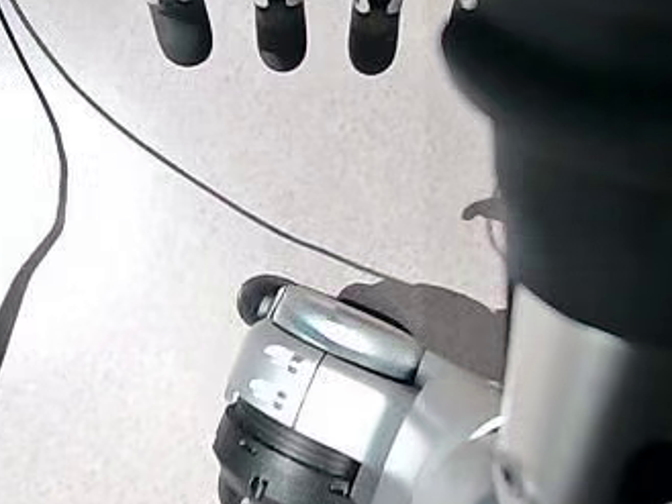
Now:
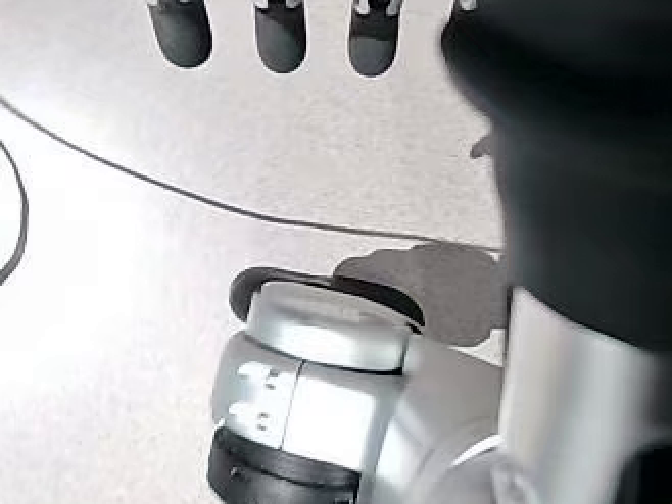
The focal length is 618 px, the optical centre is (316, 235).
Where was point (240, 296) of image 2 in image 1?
[249, 300]
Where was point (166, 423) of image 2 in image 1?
[153, 408]
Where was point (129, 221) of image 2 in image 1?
[157, 208]
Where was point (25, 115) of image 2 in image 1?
[86, 94]
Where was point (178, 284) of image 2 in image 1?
[191, 276]
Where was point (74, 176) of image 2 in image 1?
[114, 156]
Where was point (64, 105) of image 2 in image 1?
[119, 88]
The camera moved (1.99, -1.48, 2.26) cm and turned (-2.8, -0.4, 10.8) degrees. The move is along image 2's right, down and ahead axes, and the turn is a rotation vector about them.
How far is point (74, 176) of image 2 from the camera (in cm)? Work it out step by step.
In image 1: (114, 156)
Lens distortion: small
Without the rotation = (114, 156) rotated by (2.8, 0.4, -10.8) degrees = (103, 165)
Shift in x = 103 - 74 = 29 px
Pixels from centre = 103 - 316 = -213 px
Depth = (focal length · move right - pixels from centre · move ahead) / shift = (618 · 1.99 - (-213) · 2.26) / 29 = (1229.82 - (-481.38)) / 29 = 1711.2 / 29 = 59.0 cm
